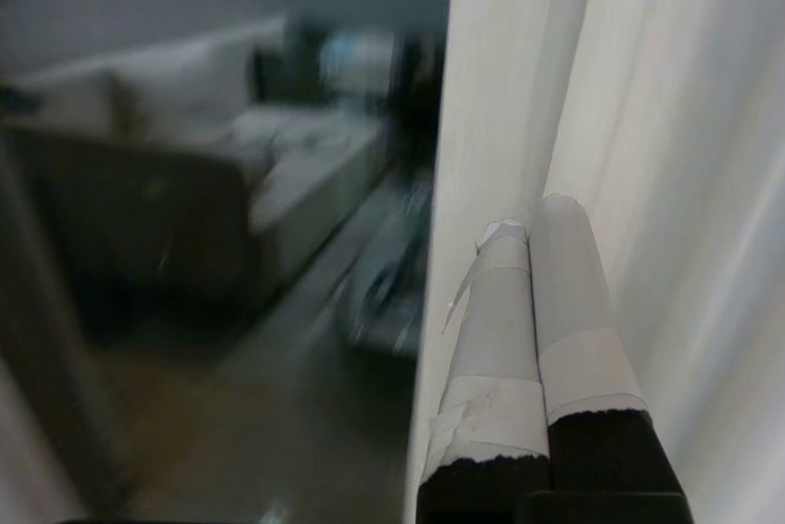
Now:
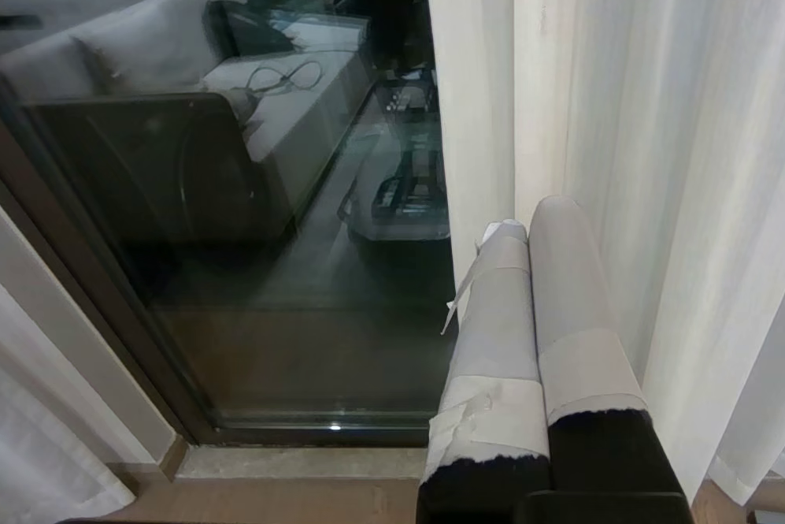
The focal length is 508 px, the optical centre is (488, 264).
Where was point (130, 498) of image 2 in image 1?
out of view
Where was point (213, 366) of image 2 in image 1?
[150, 439]
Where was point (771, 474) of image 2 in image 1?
out of view
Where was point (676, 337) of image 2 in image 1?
out of view
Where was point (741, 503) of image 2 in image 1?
out of view
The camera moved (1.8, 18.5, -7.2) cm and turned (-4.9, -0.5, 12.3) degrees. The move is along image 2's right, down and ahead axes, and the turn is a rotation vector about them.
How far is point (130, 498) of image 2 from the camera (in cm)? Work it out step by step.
In image 1: out of view, so can't triangulate
Depth by eye ≈ 121.1 cm
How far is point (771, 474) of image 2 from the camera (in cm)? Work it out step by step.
In image 1: out of view, so can't triangulate
Depth by eye ≈ 117.4 cm
